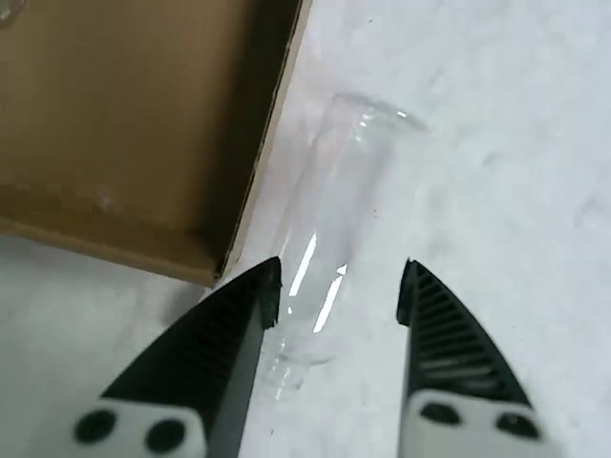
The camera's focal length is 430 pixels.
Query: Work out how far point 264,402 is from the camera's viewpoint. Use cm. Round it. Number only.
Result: 19
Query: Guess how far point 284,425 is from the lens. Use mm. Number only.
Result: 189
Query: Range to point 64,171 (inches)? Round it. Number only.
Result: 7
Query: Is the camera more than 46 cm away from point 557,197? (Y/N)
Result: N
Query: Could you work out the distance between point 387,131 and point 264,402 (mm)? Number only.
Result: 129
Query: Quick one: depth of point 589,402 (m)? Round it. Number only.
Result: 0.19
